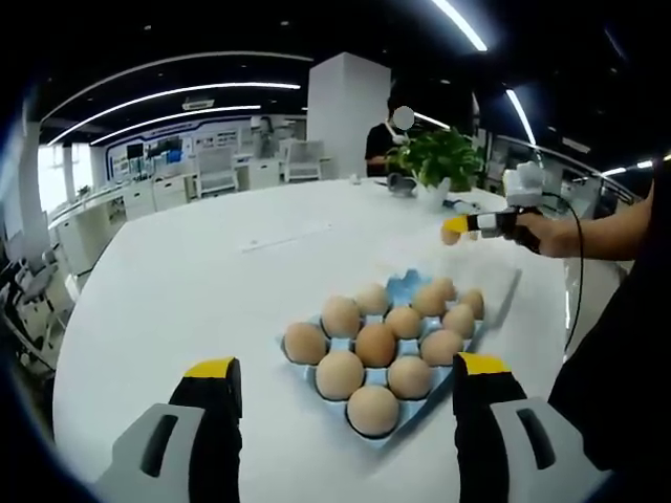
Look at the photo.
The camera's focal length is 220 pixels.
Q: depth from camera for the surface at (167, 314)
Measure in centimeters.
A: 25.0 centimeters.
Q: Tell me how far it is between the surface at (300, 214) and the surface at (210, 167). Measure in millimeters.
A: 2011 millimeters.
